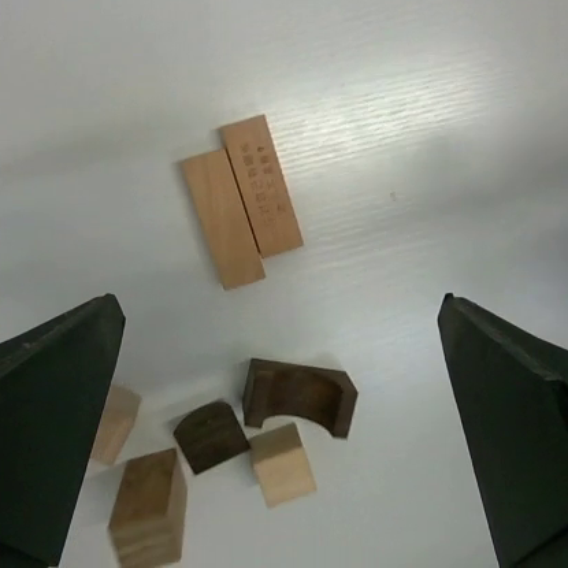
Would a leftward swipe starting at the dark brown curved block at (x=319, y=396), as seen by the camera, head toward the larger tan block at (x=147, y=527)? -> yes
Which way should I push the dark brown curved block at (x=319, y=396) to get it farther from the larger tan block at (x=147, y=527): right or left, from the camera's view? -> right
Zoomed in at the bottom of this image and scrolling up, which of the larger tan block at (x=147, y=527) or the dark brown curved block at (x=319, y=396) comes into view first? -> the larger tan block
